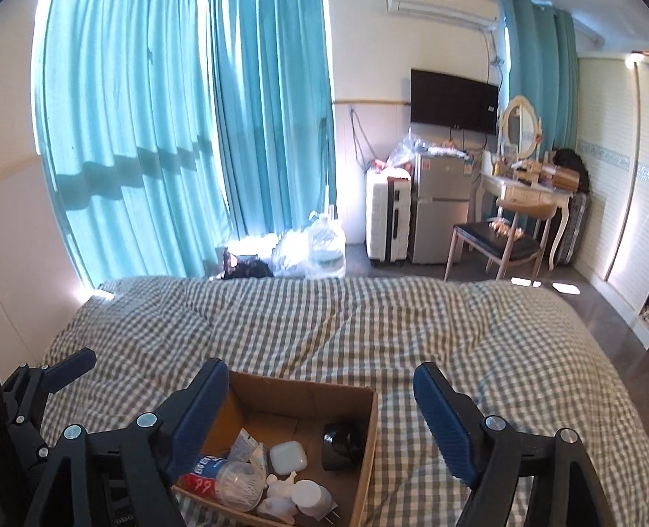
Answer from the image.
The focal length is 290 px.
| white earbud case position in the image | (288, 458) |
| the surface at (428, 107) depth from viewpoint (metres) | 1.8 |
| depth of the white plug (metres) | 0.2 |
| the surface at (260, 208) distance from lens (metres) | 2.4 |
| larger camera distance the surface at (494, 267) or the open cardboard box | surface at (494, 267) |
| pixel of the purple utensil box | not in the image |
